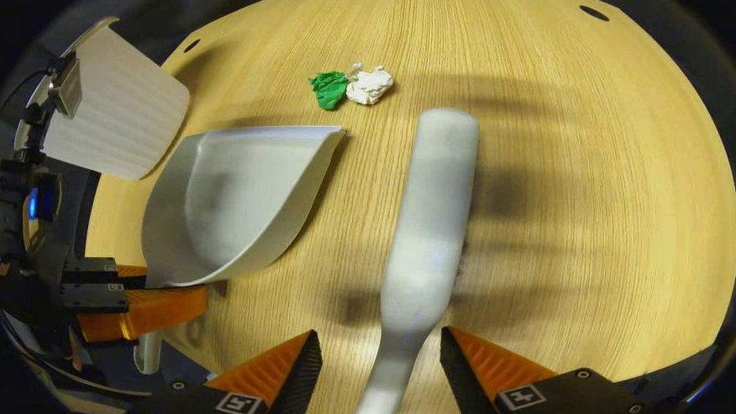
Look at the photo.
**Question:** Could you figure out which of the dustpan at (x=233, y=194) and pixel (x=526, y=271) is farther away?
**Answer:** Looks like the dustpan at (x=233, y=194).

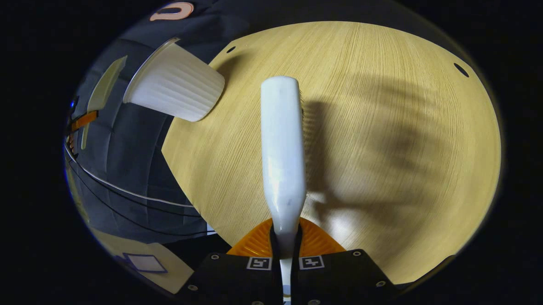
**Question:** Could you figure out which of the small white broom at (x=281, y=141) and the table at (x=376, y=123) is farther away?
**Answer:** Looks like the table.

